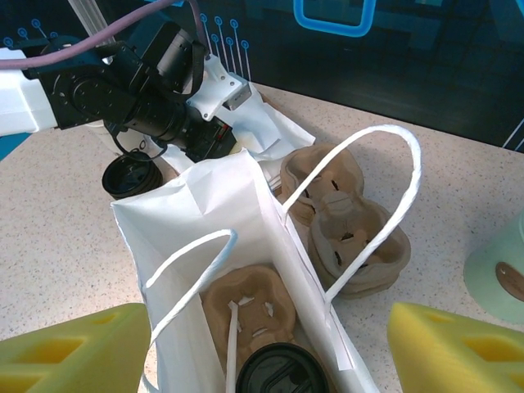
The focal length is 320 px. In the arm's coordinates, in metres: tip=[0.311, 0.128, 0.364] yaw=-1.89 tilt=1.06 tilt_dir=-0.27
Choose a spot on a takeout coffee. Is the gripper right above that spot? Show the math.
Takeout coffee: pixel (282, 372)
Spot straight below the gripper: (292, 385)
Error right in the image ≈ -0.009 m
Error up in the image ≈ 0.012 m
Image right, in the arm's axes = (cos(yaw), sin(yaw)) = (cos(-1.89), sin(-1.89)) = (-0.314, -0.949)
Image up, in the arm's axes = (-sin(yaw), cos(yaw)) = (0.949, -0.314)
Move = error right * image right + error up * image up = -0.009 * (-0.314, -0.949) + 0.012 * (0.949, -0.314) = (0.014, 0.005) m
New position = tip + move = (0.311, 0.128) + (0.014, 0.005) = (0.325, 0.133) m
Distance to move = sqrt(0.014^2 + 0.005^2) = 0.015 m
Lined up (within 0.02 m)? 0.015 < 0.02, so yes
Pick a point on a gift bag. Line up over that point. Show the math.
Gift bag: pixel (196, 205)
Spot straight below the gripper: (292, 385)
Error right in the image ≈ -0.068 m
Error up in the image ≈ 0.123 m
Image right, in the arm's axes = (cos(yaw), sin(yaw)) = (cos(-1.89), sin(-1.89)) = (-0.314, -0.949)
Image up, in the arm's axes = (-sin(yaw), cos(yaw)) = (0.949, -0.314)
Move = error right * image right + error up * image up = -0.068 * (-0.314, -0.949) + 0.123 * (0.949, -0.314) = (0.138, 0.026) m
New position = tip + move = (0.311, 0.128) + (0.138, 0.026) = (0.449, 0.154) m
Distance to move = sqrt(0.138^2 + 0.026^2) = 0.140 m
Already lined up (within 0.02 m)? 0.140 >= 0.02, so no
